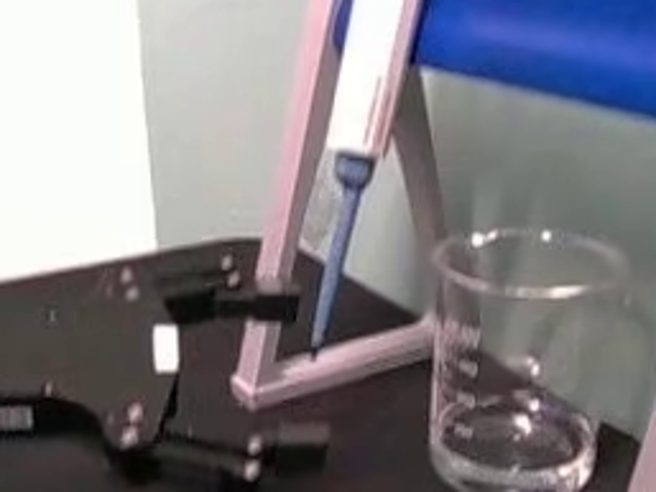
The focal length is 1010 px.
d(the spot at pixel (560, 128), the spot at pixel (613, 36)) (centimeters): 18.2
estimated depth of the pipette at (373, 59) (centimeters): 48.4
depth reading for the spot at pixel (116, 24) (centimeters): 108.2
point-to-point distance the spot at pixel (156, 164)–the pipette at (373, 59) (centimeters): 67.9
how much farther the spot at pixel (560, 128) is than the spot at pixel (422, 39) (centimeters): 8.6
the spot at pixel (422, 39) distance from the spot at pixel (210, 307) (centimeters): 17.6
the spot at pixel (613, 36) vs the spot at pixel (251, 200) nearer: spot at pixel (613, 36)
